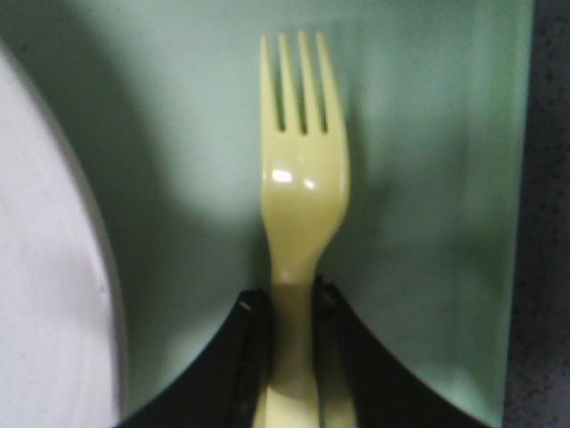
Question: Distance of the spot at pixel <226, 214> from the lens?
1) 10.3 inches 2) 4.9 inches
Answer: 2

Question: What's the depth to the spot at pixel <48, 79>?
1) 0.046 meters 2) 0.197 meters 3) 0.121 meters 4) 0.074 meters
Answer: 3

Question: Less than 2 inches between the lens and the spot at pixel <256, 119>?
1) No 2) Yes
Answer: 1

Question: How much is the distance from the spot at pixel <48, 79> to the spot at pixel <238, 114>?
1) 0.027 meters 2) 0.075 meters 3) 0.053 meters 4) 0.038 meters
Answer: 3

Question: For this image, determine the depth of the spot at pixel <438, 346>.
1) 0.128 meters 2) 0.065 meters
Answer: 1

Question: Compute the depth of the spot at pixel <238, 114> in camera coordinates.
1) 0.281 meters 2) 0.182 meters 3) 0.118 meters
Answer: 3

